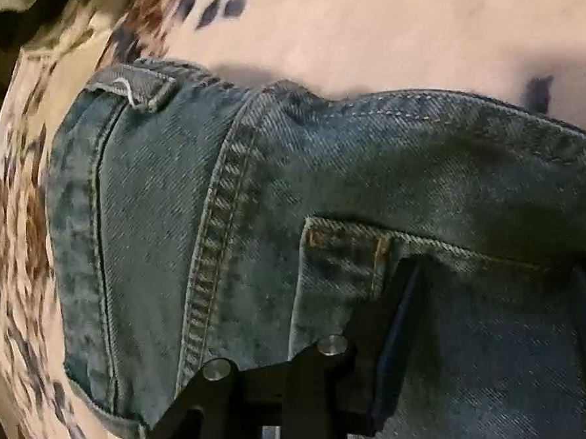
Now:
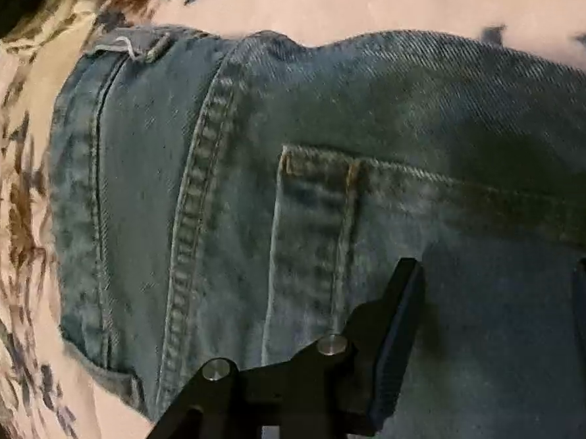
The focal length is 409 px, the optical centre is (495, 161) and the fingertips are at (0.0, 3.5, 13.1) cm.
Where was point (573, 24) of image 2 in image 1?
out of view
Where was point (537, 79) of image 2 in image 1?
out of view
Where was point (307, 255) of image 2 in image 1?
[331, 326]
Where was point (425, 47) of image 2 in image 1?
[465, 118]
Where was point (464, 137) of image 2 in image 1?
[505, 218]
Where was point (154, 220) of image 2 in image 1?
[163, 283]
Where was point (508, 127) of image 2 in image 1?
[553, 216]
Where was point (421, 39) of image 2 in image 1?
[461, 107]
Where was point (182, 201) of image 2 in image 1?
[194, 269]
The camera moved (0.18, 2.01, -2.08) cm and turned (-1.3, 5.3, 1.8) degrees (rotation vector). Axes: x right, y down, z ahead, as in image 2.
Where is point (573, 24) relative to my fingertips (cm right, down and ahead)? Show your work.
Match in image 1: out of view, so can't triangulate
Depth ≈ 16.0 cm
Right of the camera ≈ 3.2 cm
Down from the camera ≈ -5.7 cm
Offset = (right, down, depth) - fingertips = (3.2, -5.7, 16.0) - (0.0, 3.5, 13.1) = (3.2, -9.2, 2.9) cm
Between the fingers? no
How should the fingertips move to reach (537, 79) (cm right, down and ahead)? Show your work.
Match in image 1: out of view, so can't triangulate
Depth ≈ 12.7 cm
Right of the camera = (x - centre x) × depth / focal length = (537 - 495) × 12.7 / 409 = 1.3 cm
Down from the camera = (y - centre y) × depth / focal length = (79 - 161) × 12.7 / 409 = -2.5 cm
Offset = (right, down, depth) - fingertips = (1.3, -2.5, 12.7) - (0.0, 3.5, 13.1) = (1.3, -6.0, -0.4) cm
Between the fingers? no
